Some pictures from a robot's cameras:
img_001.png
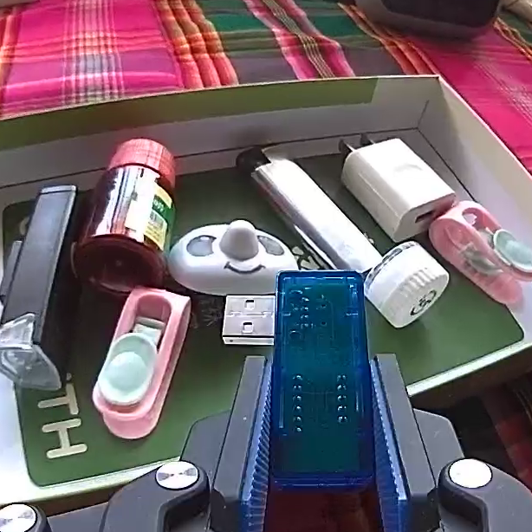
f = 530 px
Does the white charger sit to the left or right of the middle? right
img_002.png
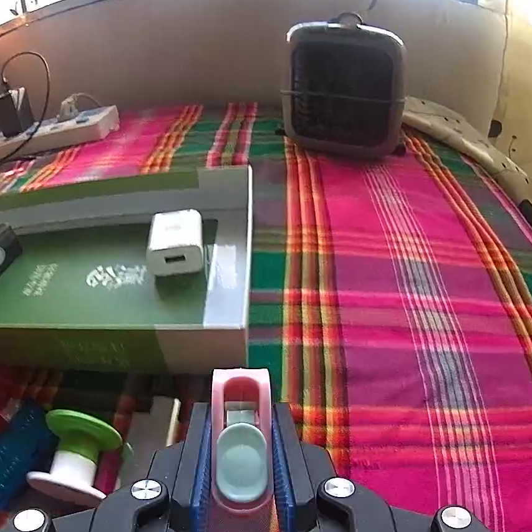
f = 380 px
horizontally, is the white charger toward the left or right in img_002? left
